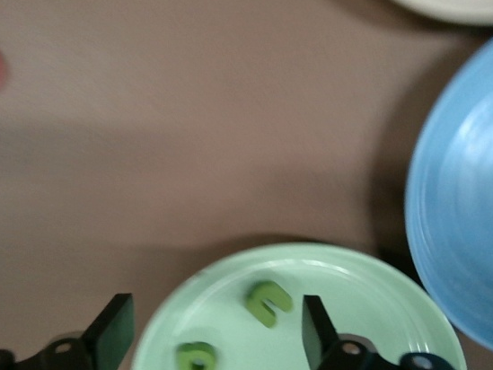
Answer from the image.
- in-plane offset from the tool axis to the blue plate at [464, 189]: 139mm to the right, 58mm up
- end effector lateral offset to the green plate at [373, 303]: 92mm to the right
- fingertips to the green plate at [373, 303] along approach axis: 45mm
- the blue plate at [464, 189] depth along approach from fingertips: 38mm
